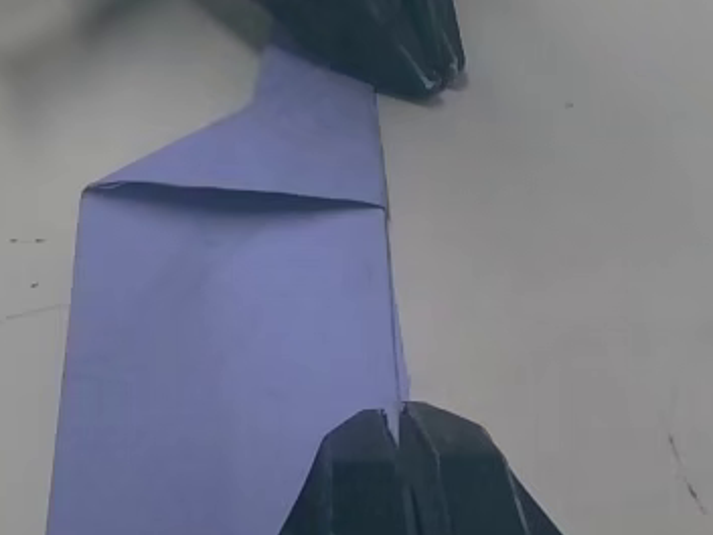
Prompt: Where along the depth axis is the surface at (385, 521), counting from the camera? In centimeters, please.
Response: 6.7

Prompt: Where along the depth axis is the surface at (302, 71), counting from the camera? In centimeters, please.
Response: 15.6

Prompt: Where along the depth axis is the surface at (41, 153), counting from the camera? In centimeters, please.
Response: 15.0

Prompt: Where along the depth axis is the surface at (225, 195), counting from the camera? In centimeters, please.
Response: 13.4

